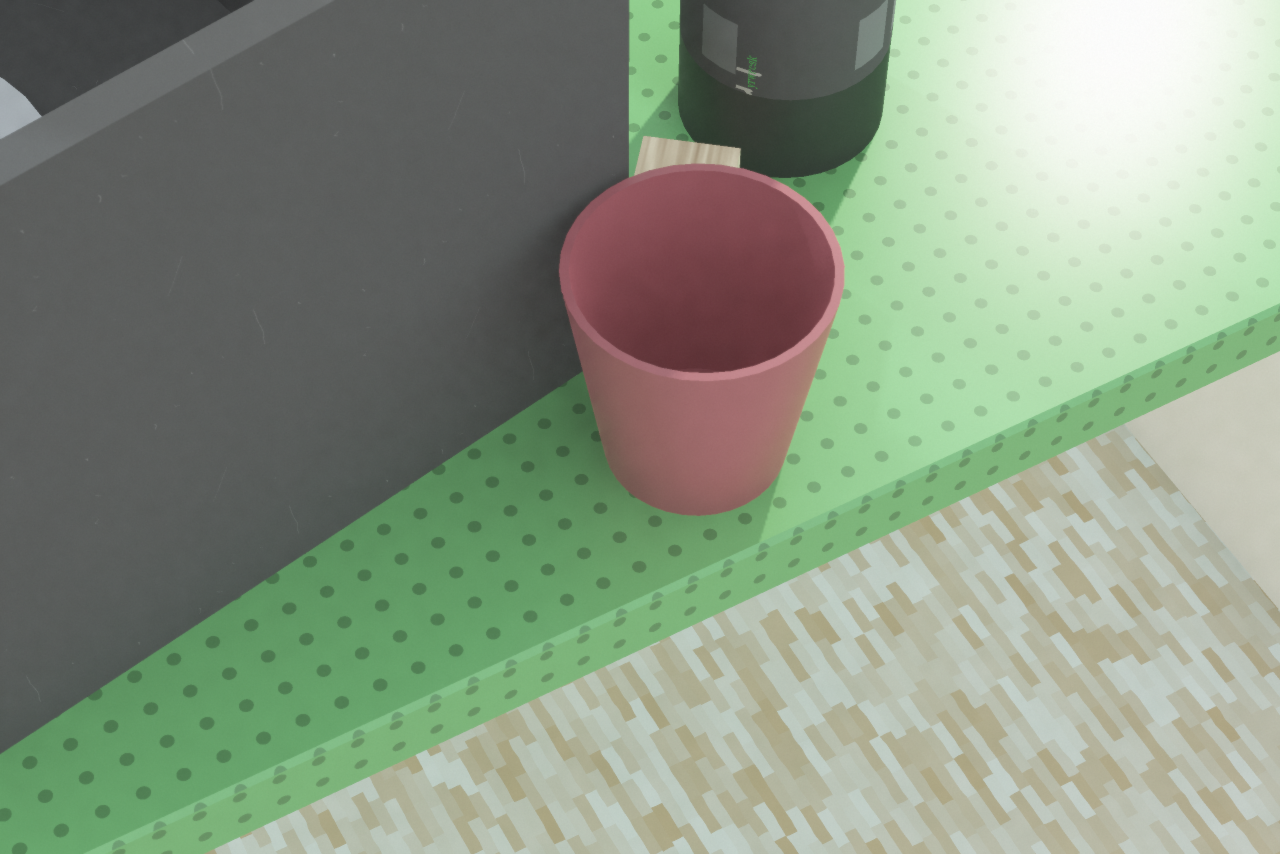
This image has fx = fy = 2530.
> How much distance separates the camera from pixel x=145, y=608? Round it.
Roughly 77 cm.
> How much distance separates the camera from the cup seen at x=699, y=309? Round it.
Roughly 84 cm.
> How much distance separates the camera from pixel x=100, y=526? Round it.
Roughly 73 cm.
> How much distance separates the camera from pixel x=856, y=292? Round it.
Roughly 88 cm.
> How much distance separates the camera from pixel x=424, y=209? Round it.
Roughly 74 cm.
